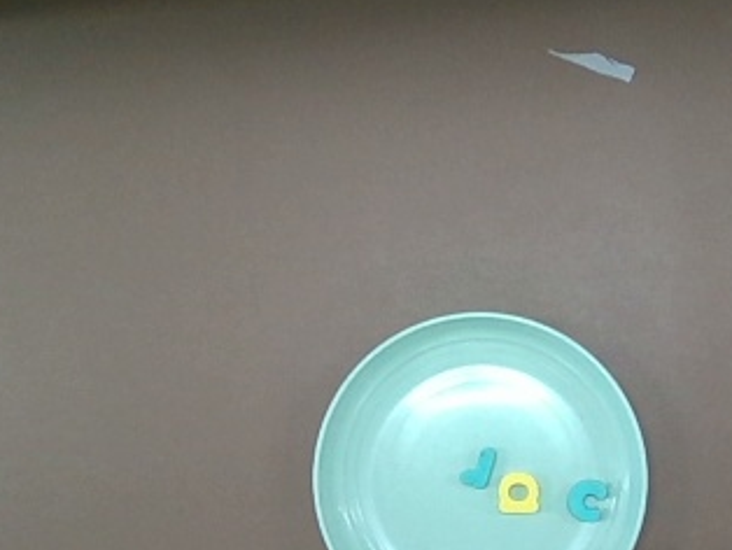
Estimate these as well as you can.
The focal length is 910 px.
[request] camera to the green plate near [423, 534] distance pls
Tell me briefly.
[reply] The green plate near [423, 534] sits 0.53 m from the camera.
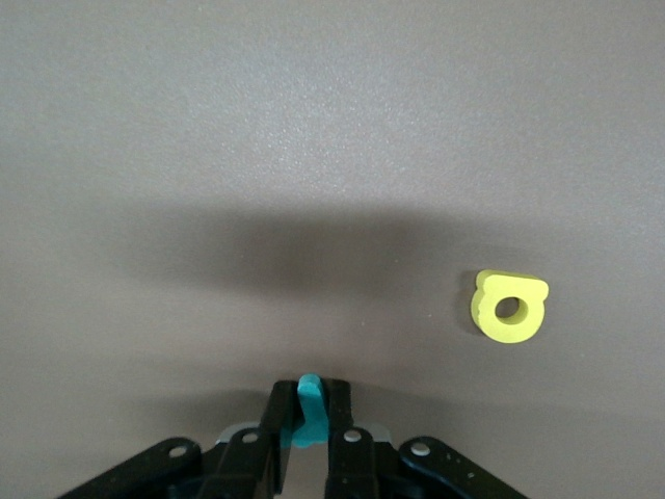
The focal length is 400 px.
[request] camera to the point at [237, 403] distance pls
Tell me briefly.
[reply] The point at [237, 403] sits 0.16 m from the camera.
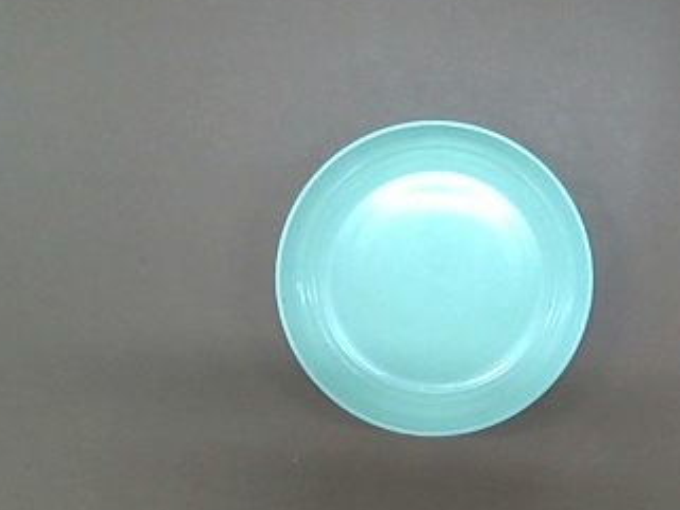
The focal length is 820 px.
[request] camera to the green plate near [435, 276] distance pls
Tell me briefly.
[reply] The green plate near [435, 276] sits 0.53 m from the camera.
